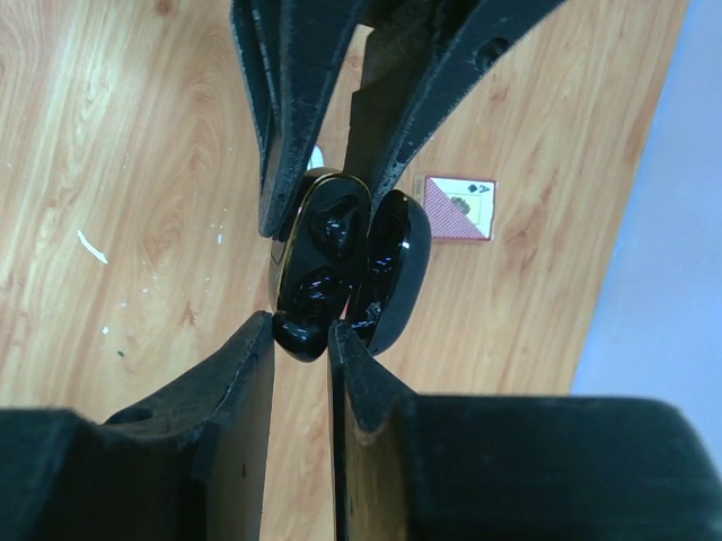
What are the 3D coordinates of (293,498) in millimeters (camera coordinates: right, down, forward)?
(-71, 239, 502)

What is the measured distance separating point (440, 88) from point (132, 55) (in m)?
0.35

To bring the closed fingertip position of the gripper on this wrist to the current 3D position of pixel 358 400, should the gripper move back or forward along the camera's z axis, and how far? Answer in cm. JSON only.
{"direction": "back", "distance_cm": 6.6}

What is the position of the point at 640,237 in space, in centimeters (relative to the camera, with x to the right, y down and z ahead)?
(34.8, -4.2, 63.3)

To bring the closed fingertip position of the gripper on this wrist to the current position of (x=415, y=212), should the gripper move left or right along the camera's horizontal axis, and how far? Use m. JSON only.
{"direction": "right", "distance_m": 0.034}

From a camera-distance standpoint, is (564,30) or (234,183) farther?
(564,30)

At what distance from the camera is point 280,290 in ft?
0.48

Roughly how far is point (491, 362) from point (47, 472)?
1.946 ft

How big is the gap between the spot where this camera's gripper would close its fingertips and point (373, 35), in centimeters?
10.1

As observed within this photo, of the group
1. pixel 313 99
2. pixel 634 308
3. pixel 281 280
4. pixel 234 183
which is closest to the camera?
pixel 313 99

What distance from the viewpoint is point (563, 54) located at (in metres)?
0.57

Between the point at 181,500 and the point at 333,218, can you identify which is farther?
the point at 333,218

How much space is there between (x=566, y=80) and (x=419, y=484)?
641 millimetres

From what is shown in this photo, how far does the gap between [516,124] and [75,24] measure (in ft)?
1.47

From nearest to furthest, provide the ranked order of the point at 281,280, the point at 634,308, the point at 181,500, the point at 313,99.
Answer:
the point at 181,500
the point at 313,99
the point at 281,280
the point at 634,308

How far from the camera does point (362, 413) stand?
7.6 cm

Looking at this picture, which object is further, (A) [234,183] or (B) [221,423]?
(A) [234,183]

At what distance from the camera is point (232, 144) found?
424 millimetres

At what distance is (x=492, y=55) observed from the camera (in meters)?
0.13

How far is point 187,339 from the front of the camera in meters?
0.43

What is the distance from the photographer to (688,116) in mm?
618

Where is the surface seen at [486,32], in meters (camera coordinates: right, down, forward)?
(0.030, -0.057, 0.118)

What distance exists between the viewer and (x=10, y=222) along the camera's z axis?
1.169ft

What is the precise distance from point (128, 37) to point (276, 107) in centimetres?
32.0

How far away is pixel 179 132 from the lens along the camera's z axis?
0.40m

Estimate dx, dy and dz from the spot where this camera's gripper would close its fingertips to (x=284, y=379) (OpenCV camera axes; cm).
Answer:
(-5.8, 9.1, 33.1)

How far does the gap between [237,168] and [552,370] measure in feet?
1.53
